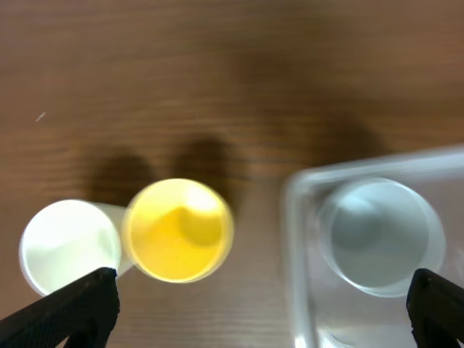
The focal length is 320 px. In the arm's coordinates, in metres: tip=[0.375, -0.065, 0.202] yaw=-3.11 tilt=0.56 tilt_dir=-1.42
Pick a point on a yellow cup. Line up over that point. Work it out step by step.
Yellow cup: at (177, 227)
Spot straight below the gripper: (272, 232)
Offset right in the picture ≈ -0.092 m
Offset up in the picture ≈ 0.003 m
Picture right, in the arm's axes = (cos(yaw), sin(yaw)) = (cos(-3.11), sin(-3.11)) = (-1.000, -0.032)
Picture up, in the arm's axes = (-sin(yaw), cos(yaw)) = (0.032, -1.000)
Move = offset right × picture right + offset up × picture up = -0.092 × (-1.000, -0.032) + 0.003 × (0.032, -1.000) = (0.092, 0.000) m
Goal = tip + move = (0.375, -0.065) + (0.092, 0.000) = (0.467, -0.065) m
Length of the move = √(0.092² + 0.000²) = 0.092 m
Lined up already (within 0.02 m)? 0.092 ≥ 0.02, so no
